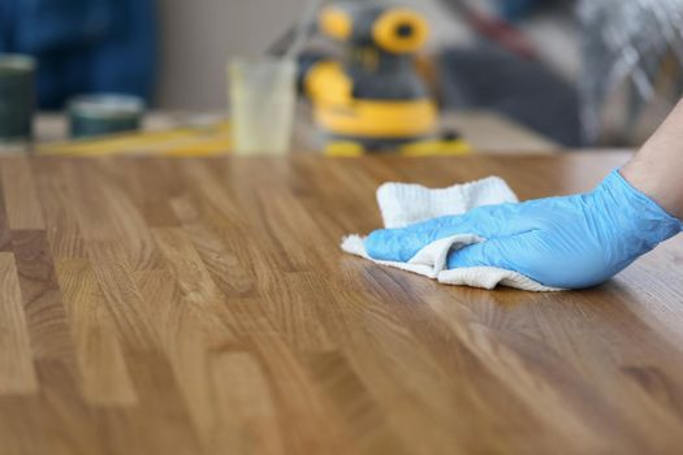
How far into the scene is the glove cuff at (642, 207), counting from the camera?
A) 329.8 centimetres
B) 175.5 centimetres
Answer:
B
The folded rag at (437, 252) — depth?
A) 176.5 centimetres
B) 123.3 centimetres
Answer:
A
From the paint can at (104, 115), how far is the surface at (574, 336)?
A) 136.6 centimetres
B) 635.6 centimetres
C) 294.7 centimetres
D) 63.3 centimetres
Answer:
A
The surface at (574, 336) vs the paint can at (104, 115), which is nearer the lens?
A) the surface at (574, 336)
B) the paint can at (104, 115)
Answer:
A
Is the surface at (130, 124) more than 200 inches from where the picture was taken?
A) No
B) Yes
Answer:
A
